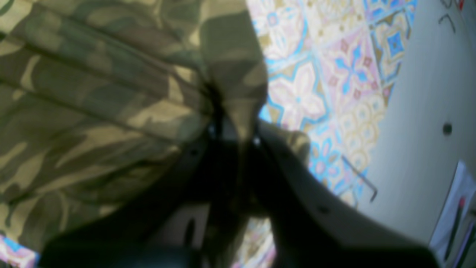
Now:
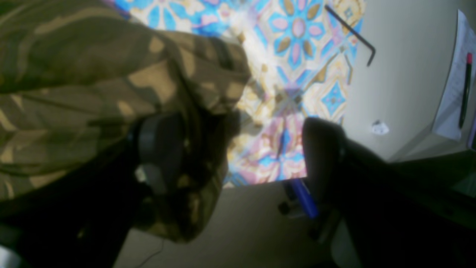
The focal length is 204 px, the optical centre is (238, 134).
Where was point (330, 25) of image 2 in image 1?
[344, 169]
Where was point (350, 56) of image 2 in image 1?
[357, 194]
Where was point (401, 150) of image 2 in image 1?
out of view
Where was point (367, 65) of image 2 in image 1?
[370, 202]
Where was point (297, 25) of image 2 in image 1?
[320, 167]
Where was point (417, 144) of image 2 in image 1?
out of view
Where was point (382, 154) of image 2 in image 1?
out of view
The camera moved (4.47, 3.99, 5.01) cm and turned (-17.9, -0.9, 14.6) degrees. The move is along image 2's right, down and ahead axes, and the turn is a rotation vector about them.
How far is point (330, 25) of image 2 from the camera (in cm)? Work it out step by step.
Same point in image 1: (344, 169)
Lens distortion: small
Corrected for the turn = (344, 169) rotated by (17.9, 0.9, -14.6) degrees = (347, 76)
Disparity in y = 76 − 25 = 51 px
Pixels from centre = 76 − 134 = -58 px
Depth = (focal length × move down − pixels from centre × move ahead) ÷ disparity = (204 × 3.99 − (-58) × 5.01) ÷ 51 = (813.96 − (-290.58)) ÷ 51 = 1104.54 ÷ 51 = 21.7 cm
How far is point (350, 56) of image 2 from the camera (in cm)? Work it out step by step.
Same point in image 1: (357, 194)
Lens distortion: small
Corrected for the turn = (357, 194) rotated by (17.9, 0.9, -14.6) degrees = (362, 98)
Disparity in y = 98 − 56 = 42 px
Pixels from centre = 98 − 134 = -36 px
Depth = (focal length × move down − pixels from centre × move ahead) ÷ disparity = (204 × 3.99 − (-36) × 5.01) ÷ 42 = (813.96 − (-180.36)) ÷ 42 = 994.32 ÷ 42 = 23.7 cm
